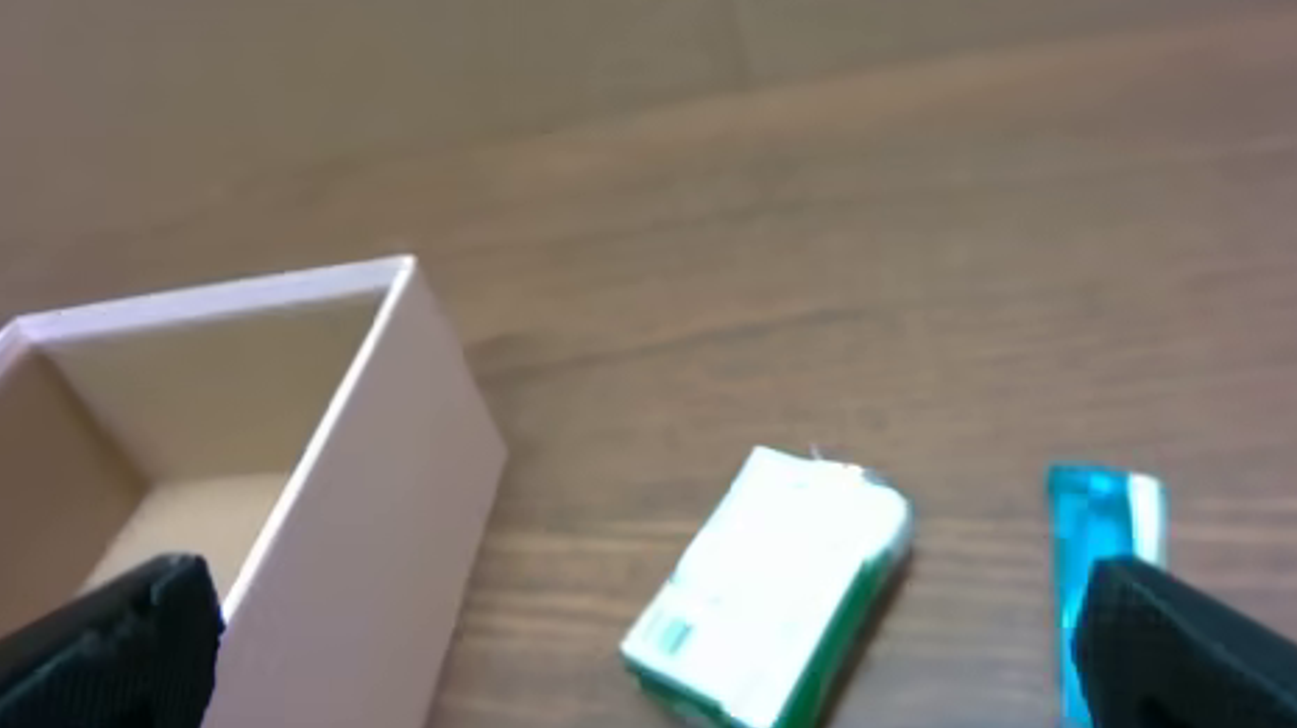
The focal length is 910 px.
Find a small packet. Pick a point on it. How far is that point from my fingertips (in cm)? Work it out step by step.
Where the fingertips would meet: pixel (631, 610), depth ≈ 9.5 cm
Small packet: pixel (743, 642), depth ≈ 26.0 cm
Ahead = object depth - fingertip depth = 26.0 - 9.5 = 16.5 cm
Right of the fingertips ≈ 3.2 cm
Down from the fingertips ≈ 7.0 cm
Distance = √(ahead² + right² + down²) = √(16.5² + 3.2² + 7.0²) = 18.2 cm
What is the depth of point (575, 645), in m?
0.303
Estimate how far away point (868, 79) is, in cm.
59.5
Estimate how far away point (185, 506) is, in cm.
41.2
